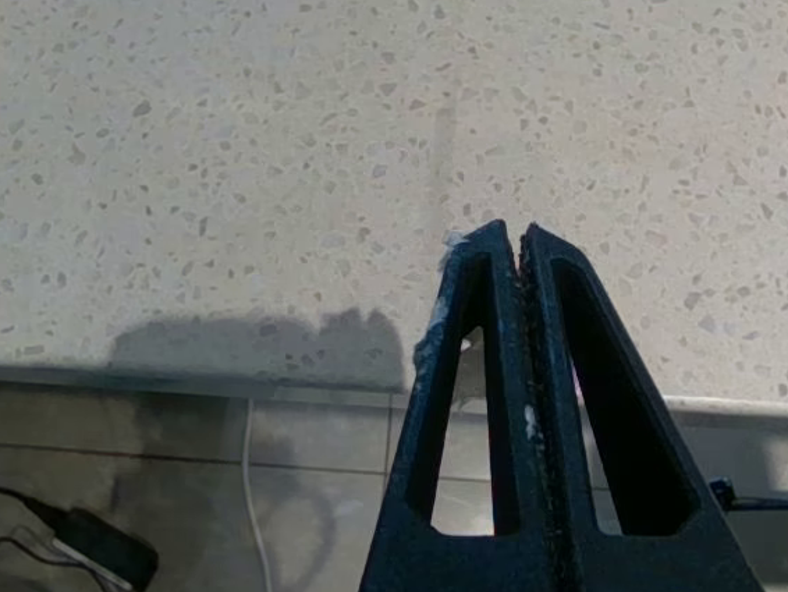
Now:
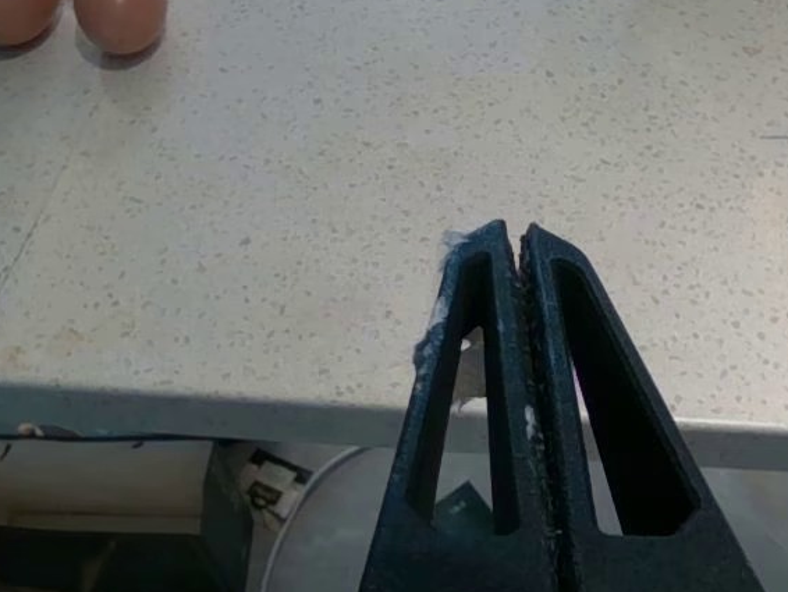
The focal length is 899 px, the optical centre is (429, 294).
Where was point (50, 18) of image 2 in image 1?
out of view
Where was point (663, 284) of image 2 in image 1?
[785, 187]
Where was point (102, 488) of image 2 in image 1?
hidden
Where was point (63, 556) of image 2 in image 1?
hidden
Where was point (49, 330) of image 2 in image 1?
out of view
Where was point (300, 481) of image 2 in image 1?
hidden
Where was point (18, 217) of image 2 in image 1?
out of view
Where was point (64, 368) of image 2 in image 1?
out of view
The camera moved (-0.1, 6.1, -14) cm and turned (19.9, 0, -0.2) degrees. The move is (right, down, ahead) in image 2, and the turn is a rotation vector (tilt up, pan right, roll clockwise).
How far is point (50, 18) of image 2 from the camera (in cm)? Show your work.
In image 1: out of view, so can't triangulate
Estimated depth ≈ 46.6 cm
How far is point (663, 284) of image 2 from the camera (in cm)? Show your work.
In image 1: (785, 187)
Lens distortion: small
Corrected for the turn = (785, 187) rotated by (-19.9, 0, 0.2) degrees = (792, 505)
Shift in y = 505 − 284 = 221 px
Pixels from centre = 505 − 294 = 211 px
Depth = (focal length × move down − pixels from centre × move ahead) / shift = (899 × 6.1 − 211 × (-14)) / 221 = (5483.9 − (-2954)) / 221 = 8437.9 / 221 = 38.2 cm
